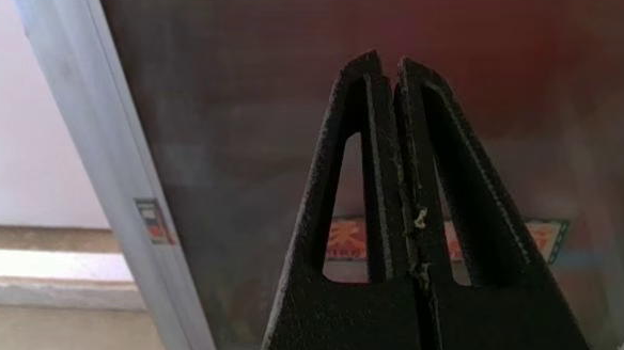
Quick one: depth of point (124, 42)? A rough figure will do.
55 cm.

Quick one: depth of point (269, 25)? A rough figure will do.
52 cm.

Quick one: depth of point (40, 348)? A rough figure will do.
126 cm.

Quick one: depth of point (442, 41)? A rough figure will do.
51 cm.

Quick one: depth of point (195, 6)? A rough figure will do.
51 cm.

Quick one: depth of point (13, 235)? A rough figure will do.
122 cm.

